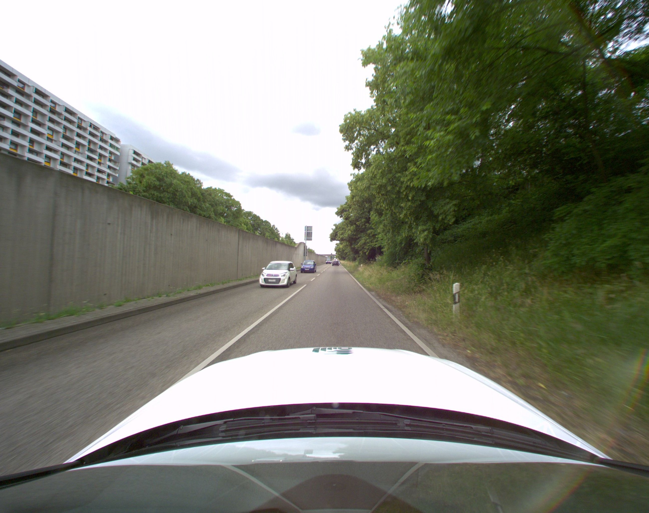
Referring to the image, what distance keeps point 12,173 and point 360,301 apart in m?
8.95

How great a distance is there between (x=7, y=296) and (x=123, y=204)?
3.39 metres

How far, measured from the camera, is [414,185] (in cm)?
536

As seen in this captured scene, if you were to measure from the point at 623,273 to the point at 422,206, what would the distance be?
526 centimetres

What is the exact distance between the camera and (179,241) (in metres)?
9.81

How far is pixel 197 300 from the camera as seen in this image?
882cm

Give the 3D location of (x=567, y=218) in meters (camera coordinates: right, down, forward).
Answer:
(4.98, -0.75, 5.08)

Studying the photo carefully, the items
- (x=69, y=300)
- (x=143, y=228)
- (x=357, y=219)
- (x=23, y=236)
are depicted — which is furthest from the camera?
(x=357, y=219)

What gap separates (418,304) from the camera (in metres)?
6.86

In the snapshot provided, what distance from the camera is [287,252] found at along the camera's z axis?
31.4 metres

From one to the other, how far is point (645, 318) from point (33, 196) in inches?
401

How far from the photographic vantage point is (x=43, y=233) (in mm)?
5279

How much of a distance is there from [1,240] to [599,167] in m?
15.5

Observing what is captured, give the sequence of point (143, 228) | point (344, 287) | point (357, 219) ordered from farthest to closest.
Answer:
point (357, 219) → point (344, 287) → point (143, 228)

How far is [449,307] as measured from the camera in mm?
5549

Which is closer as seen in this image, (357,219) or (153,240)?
(153,240)

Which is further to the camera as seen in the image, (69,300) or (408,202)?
(408,202)

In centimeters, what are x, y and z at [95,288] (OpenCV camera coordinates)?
(-623, 88, 648)

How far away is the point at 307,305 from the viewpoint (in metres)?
7.91

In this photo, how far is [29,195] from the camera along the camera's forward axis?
16.5 ft

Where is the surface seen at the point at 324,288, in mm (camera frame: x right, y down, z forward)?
(-223, 1814, 13300)

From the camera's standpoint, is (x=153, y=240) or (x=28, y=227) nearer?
(x=28, y=227)

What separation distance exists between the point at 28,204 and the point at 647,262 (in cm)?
1133
